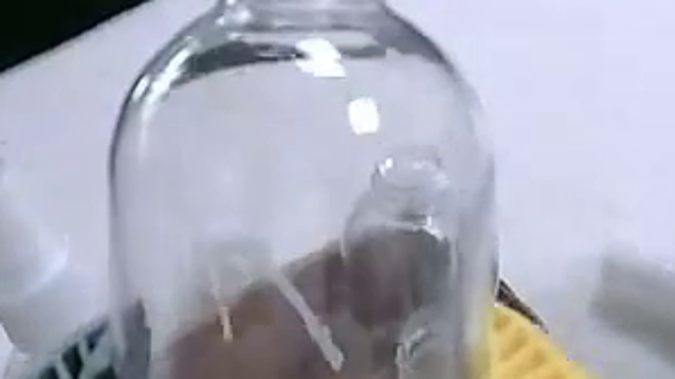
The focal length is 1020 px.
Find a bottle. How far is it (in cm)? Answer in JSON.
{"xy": [303, 244], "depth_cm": 9.6}
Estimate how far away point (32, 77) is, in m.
0.457
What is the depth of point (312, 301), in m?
0.097
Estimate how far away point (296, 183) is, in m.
0.096
